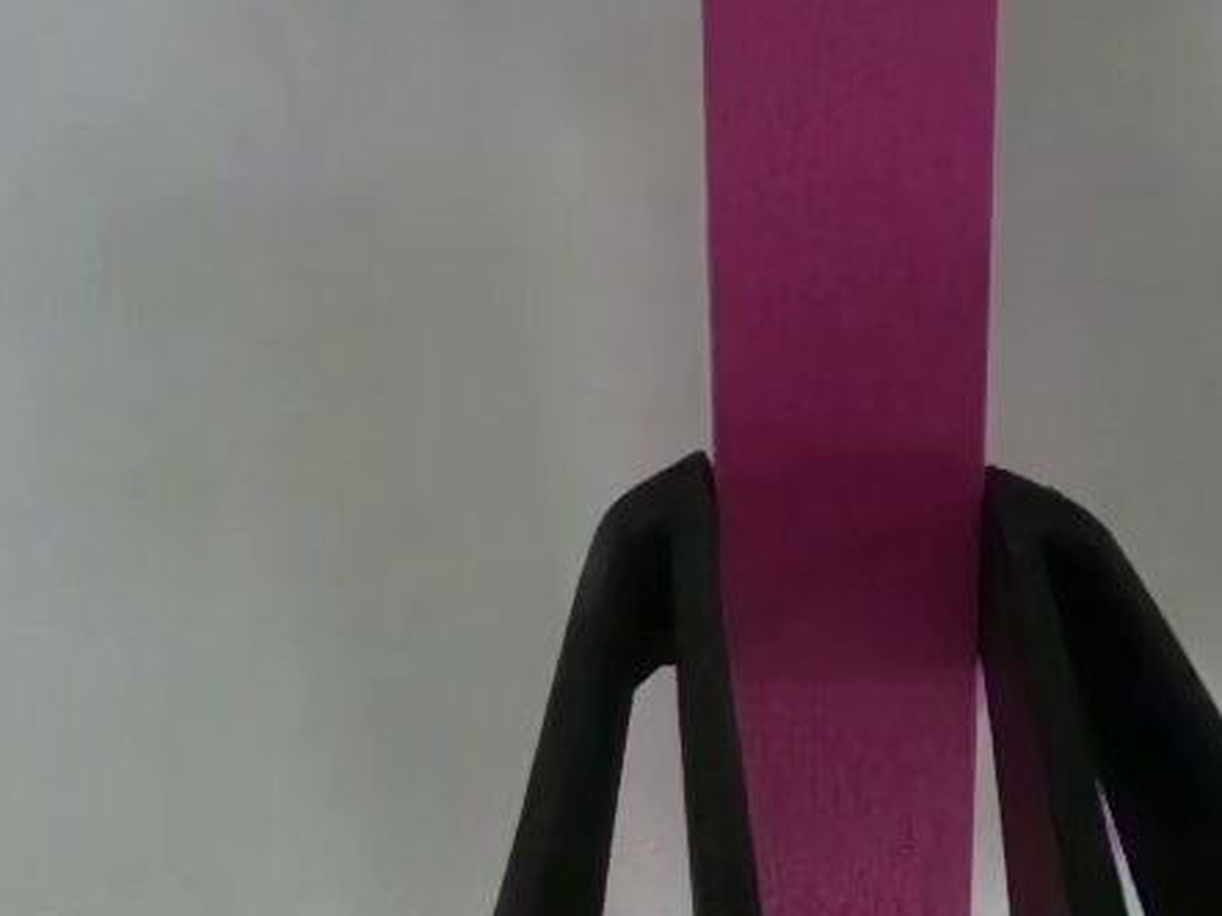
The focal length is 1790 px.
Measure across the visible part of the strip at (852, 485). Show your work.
True size ≈ 1.8 cm
Edge pixels: (715, 485), (983, 485)
Size in pixels = 983 − 715 = 268 px
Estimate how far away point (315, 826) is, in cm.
16.3
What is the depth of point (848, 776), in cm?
12.5
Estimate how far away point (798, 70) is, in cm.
10.8
